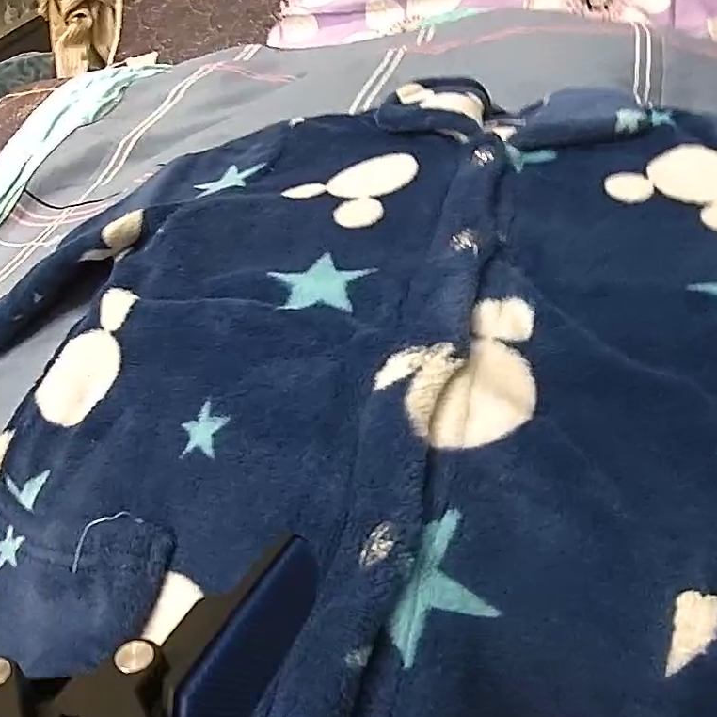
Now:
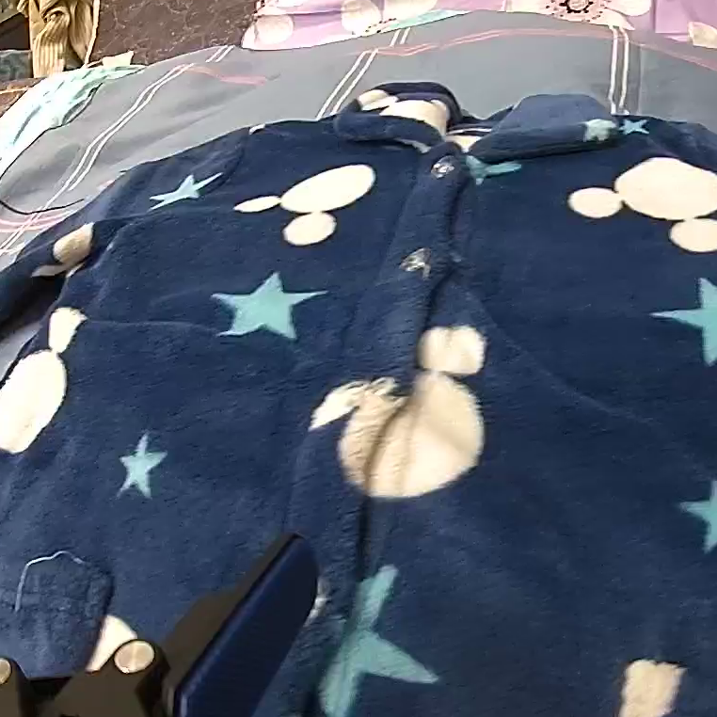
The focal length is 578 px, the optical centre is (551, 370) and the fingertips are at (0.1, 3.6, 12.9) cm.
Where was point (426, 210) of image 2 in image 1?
[470, 193]
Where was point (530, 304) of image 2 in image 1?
[572, 278]
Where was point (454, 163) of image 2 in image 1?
[494, 151]
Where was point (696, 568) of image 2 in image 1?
out of view
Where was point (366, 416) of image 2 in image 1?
[428, 375]
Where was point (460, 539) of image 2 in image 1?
[519, 484]
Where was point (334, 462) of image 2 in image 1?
[400, 416]
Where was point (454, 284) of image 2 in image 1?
[501, 261]
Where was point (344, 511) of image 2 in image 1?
[411, 460]
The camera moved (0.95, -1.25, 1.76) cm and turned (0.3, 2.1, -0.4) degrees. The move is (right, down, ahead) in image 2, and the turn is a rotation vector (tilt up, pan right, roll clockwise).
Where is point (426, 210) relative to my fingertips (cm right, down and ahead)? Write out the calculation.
In image 1: (470, 193)
Lens distortion: too large to triangulate
Depth ≈ 28.0 cm
Right of the camera ≈ -6.4 cm
Down from the camera ≈ -8.1 cm
From the fingertips = (right, down, depth) - fingertips = (-6.4, -8.1, 28.0) - (0.1, 3.6, 12.9) = (-6.5, -11.7, 15.1) cm
Would closing now pinch that exact spot? no
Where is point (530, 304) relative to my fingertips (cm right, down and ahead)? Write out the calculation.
In image 1: (572, 278)
Lens distortion: small
With the camera's turn undone = (572, 278) rotated by (-0.3, -2.1, 0.4) degrees = (551, 281)
Parallax in y = 281 - 304 = -23 px
Pixels from centre = 281 - 370 = -89 px
Depth = (focal length × move down - pixels from centre × move ahead) / parallax = (578 × (-1.25) - (-89) × 1.76) / (-23) = (-722.5 - (-156.64)) / (-23) = -565.86 / (-23) = 24.6 cm
Right of the camera = (x - centre x) × depth / focal length = (530 - 551) × 24.6 / 578 = -0.9 cm
Down from the camera = (y - centre y) × depth / focal length = (304 - 370) × 24.6 / 578 = -2.8 cm
From the fingertips = (right, down, depth) - fingertips = (-0.9, -2.8, 24.6) - (0.1, 3.6, 12.9) = (-1.0, -6.4, 11.7) cm
Would closing now pinch that exact spot? no
